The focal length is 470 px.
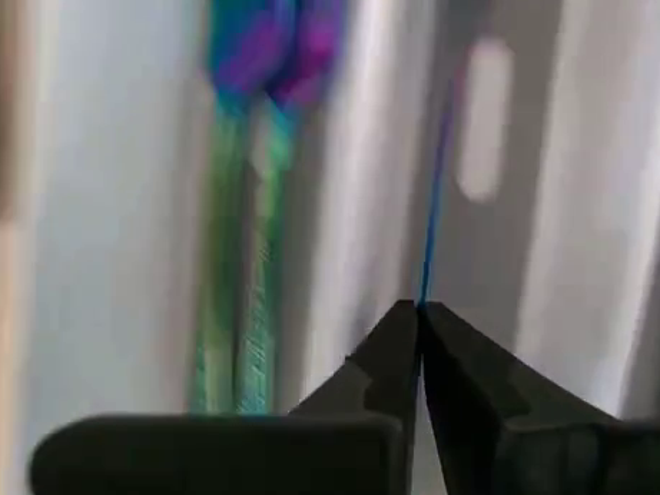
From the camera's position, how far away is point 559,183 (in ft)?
0.364

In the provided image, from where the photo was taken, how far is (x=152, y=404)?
13.7 cm

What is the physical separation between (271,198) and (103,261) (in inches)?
2.03

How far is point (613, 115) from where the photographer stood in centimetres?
10.5

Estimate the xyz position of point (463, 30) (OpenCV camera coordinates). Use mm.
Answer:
(34, -56, 116)

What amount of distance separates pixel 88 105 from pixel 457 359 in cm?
11.4

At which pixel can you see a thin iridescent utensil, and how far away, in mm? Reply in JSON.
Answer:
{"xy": [433, 203], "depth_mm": 121}

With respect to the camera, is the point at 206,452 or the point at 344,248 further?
the point at 344,248

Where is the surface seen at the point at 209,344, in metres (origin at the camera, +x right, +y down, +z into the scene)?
(-0.031, 0.025, 0.126)

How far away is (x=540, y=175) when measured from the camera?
0.369 feet

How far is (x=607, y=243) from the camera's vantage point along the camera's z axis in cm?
10.9

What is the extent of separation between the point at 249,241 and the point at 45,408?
76 millimetres

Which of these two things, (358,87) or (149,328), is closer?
(358,87)

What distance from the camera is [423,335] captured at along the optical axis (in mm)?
91

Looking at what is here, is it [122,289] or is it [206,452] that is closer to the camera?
[206,452]

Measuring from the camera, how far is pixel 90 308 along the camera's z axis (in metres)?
0.135

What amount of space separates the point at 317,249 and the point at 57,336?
77 millimetres

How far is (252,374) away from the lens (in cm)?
12.4
